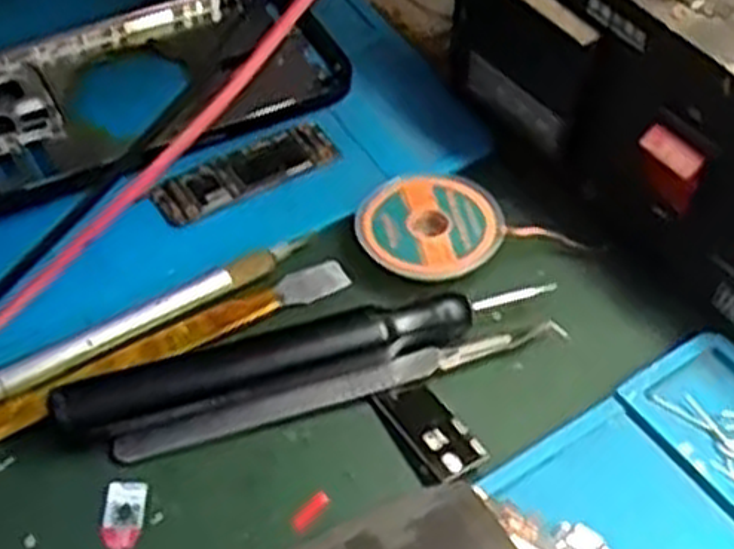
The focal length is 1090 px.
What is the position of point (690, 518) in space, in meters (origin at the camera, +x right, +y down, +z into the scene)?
(0.085, 0.065, 0.287)

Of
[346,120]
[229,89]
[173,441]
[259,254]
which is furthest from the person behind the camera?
[346,120]

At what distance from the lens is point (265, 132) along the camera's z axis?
0.370 m

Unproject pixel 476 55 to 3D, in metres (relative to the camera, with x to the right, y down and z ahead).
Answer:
(0.035, -0.071, 0.356)

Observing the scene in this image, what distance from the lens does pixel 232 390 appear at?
1.007 feet

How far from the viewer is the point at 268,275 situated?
0.338 m

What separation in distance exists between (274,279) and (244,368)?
40mm

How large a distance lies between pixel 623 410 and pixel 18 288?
0.170 meters

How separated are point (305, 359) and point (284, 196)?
67mm

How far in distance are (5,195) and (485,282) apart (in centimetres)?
15.7

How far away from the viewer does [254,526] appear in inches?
11.36

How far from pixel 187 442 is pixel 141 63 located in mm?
165

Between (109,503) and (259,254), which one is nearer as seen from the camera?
(109,503)

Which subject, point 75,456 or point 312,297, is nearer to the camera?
point 75,456

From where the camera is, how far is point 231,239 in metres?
0.345

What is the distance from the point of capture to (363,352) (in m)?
0.313

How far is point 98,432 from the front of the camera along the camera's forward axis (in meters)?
0.297

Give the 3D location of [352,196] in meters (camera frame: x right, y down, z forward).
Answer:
(-0.005, -0.025, 0.357)

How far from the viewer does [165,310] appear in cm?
32.5

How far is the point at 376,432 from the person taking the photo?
12.07 inches

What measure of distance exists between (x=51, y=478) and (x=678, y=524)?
0.555 feet

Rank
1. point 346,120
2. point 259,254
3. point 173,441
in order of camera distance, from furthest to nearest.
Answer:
point 346,120
point 259,254
point 173,441

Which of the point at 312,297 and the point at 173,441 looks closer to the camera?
the point at 173,441
